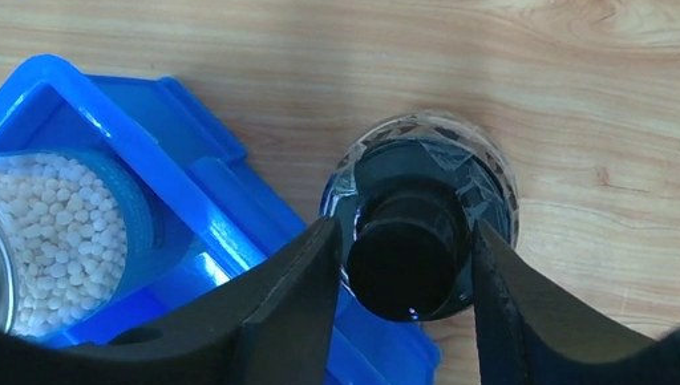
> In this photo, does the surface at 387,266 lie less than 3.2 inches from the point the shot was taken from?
no
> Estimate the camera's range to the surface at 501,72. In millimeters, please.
251 millimeters, roughly.
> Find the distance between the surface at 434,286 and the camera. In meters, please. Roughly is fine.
Close to 0.13 meters.
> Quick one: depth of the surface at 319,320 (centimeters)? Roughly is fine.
I'd estimate 12 centimeters.
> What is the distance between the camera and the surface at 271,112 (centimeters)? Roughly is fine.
Its depth is about 28 centimeters.
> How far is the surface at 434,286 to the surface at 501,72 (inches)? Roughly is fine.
My estimate is 6 inches.
